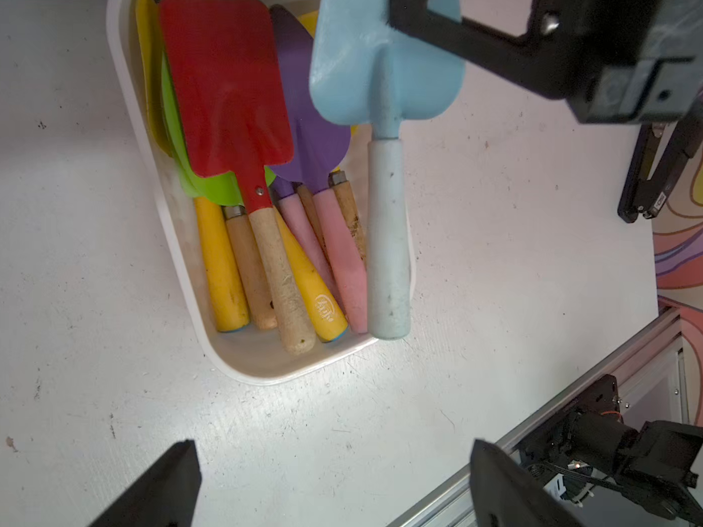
Q: How far apart sideways are the gripper tips and the shovel at (388, 237), and in what direction? (in centimeters) Reply in plain English.
A: Relative to the jaws, the side-to-side position of the shovel at (388, 237) is 2.9cm right.
Q: How far to go forward till I'm level with the shovel at (388, 237)? (in centimeters) Reply in plain English.
A: Looking down the gripper's axis, the fingertips are behind the shovel at (388, 237) by 9.9cm.
Q: vertical offset of the shovel at (388, 237) from the tool axis in the gripper frame? (in centimeters) Reply in plain English.
A: In the eye-in-hand camera, the up/down gap between the gripper's aim and the shovel at (388, 237) is 2.5cm up.
